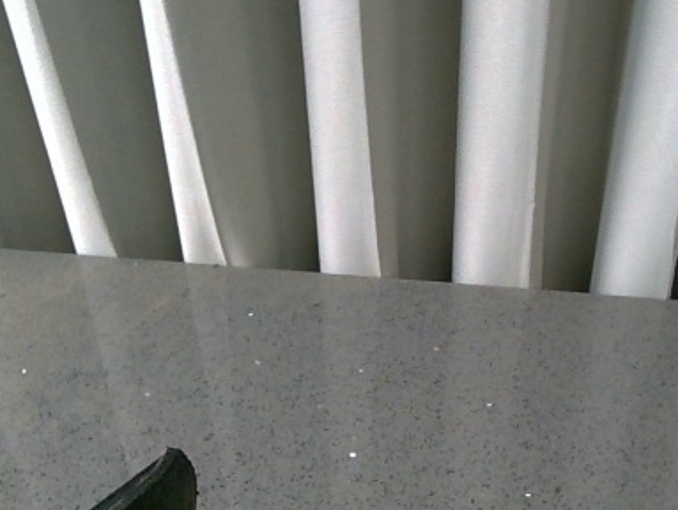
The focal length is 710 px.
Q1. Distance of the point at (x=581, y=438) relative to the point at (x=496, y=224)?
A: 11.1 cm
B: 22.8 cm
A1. B

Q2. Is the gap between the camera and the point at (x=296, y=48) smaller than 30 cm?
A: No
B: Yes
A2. A

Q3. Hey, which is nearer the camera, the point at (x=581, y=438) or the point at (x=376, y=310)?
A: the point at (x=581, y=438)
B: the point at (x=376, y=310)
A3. A

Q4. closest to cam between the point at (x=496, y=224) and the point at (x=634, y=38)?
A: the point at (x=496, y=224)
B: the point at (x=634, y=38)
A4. B

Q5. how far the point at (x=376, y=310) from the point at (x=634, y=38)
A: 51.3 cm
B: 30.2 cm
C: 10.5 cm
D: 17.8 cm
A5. B

